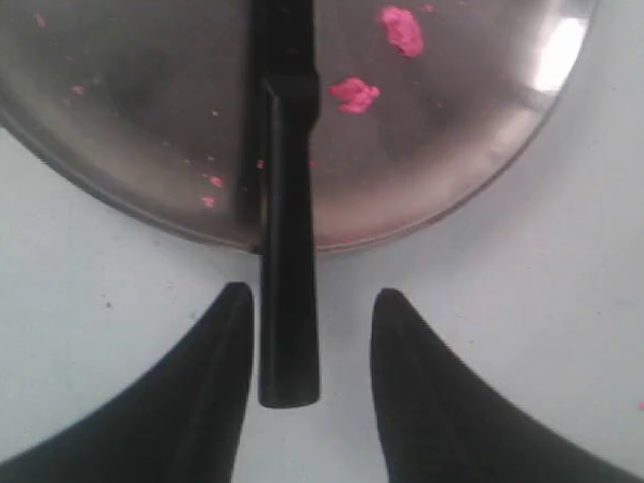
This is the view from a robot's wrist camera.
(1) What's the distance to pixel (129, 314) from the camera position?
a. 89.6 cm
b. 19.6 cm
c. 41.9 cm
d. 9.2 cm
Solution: b. 19.6 cm
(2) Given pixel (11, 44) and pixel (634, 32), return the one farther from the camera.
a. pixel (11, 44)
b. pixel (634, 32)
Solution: b. pixel (634, 32)
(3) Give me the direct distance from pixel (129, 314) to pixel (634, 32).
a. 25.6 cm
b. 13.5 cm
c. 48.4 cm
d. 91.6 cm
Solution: a. 25.6 cm
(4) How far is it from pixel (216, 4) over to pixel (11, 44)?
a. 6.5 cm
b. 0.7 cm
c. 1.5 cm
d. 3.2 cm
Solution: a. 6.5 cm
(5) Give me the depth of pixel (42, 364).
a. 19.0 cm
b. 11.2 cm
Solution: a. 19.0 cm
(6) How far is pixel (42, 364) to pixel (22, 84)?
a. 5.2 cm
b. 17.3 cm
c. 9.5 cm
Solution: c. 9.5 cm
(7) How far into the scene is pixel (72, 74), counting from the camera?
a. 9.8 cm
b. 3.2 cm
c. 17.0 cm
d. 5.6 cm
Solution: c. 17.0 cm
